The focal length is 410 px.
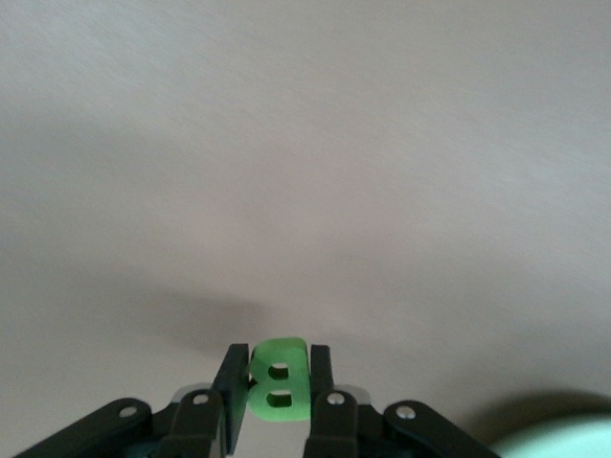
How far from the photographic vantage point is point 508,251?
0.201 m

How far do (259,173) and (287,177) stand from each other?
0.51 inches

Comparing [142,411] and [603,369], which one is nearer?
[142,411]

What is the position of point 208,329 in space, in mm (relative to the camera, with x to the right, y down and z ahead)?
(-49, 51, 204)

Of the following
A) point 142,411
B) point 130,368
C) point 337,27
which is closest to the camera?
point 142,411

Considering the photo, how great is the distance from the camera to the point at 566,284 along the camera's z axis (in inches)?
8.04

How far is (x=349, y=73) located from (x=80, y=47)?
0.403 ft

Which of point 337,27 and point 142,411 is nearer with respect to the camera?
point 142,411

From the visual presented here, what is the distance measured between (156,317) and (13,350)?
0.077 meters

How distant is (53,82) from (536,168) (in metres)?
0.230

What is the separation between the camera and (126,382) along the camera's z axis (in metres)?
0.208

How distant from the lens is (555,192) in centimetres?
19.6

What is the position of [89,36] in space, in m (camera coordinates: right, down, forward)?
(-0.097, -0.087, 0.181)

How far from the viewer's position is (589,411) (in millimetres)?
216

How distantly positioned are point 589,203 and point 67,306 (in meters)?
0.264

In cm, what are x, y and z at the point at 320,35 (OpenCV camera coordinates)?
(0.7, -8.8, 18.3)

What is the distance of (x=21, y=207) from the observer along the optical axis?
0.193m

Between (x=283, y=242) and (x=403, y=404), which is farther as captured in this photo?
(x=283, y=242)

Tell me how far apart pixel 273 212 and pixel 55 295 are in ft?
0.382

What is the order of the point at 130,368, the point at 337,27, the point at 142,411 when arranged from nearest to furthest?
the point at 142,411 → the point at 337,27 → the point at 130,368

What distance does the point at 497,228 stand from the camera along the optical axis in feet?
0.652

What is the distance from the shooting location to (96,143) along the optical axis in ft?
0.618

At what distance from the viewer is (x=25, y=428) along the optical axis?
21.2 cm
